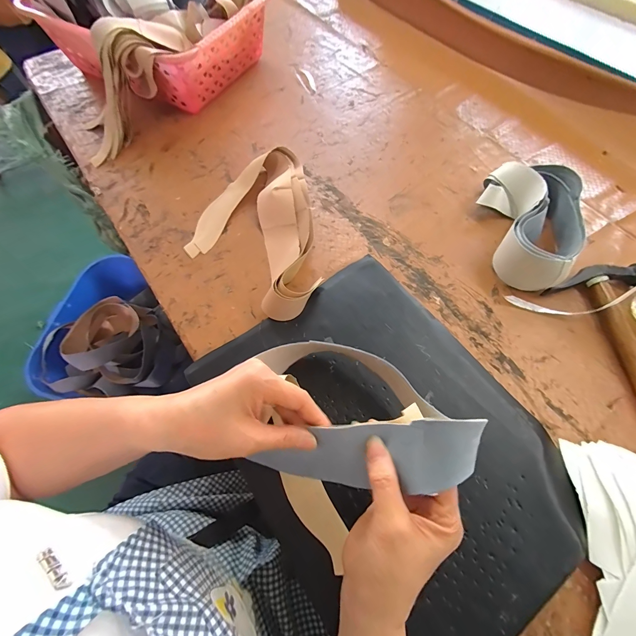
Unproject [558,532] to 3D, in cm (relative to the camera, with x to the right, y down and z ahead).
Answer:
(24.7, 22.1, 31.5)

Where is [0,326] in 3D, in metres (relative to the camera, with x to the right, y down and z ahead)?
(-1.180, 0.032, 1.139)

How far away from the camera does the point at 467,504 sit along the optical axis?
0.324 m

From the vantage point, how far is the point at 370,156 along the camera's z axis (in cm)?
58.0

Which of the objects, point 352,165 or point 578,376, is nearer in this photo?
point 578,376

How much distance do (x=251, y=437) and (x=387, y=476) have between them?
107 millimetres

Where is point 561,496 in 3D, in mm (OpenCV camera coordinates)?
(266, 195, 334)

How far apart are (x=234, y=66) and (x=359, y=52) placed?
30.0cm

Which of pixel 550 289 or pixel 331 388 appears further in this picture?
pixel 550 289

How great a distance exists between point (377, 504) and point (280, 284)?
11.06 inches

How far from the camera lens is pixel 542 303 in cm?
45.0

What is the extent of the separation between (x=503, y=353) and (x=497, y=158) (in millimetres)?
396

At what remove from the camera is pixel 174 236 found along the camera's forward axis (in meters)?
0.499

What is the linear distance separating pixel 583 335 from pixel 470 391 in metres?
0.201

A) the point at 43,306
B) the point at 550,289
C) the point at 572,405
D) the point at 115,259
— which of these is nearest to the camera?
the point at 572,405

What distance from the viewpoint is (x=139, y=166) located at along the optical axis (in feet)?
1.863

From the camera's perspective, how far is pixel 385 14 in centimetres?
83.8

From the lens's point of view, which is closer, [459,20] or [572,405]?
[572,405]

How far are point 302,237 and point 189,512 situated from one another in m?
0.405

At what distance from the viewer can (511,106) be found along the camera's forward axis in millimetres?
658

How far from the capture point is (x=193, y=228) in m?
0.510

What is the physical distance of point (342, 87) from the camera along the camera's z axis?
0.668m

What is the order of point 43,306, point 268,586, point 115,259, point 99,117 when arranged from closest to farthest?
1. point 268,586
2. point 99,117
3. point 115,259
4. point 43,306
